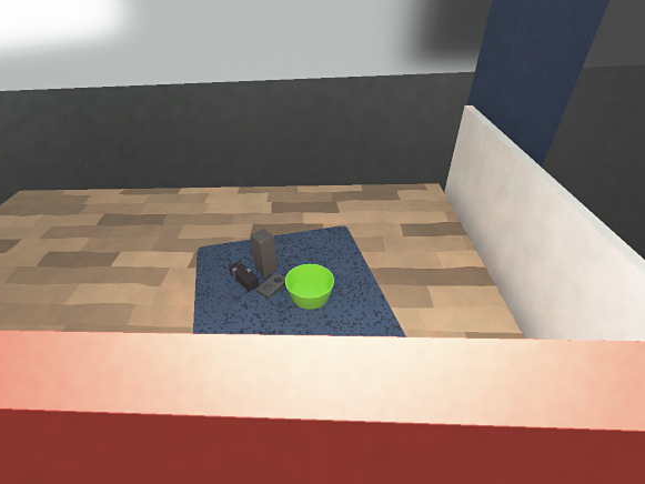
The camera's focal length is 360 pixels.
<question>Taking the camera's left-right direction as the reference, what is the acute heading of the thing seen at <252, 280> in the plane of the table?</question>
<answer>46°</answer>
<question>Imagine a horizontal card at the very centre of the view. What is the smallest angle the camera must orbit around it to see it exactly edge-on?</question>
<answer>38°</answer>
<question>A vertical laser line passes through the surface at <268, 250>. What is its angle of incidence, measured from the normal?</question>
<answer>90°</answer>
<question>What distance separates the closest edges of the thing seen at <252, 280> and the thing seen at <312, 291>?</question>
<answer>6.8 cm</answer>
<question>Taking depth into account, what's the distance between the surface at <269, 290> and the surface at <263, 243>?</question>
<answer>10.4 cm</answer>
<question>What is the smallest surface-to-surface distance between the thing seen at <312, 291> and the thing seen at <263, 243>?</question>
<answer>6.0 cm</answer>
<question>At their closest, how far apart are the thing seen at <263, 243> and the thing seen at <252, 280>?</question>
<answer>2.5 cm</answer>
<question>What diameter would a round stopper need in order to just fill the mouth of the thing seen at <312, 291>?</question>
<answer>9.7 cm</answer>
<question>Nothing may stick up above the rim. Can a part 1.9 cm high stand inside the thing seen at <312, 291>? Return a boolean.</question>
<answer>true</answer>
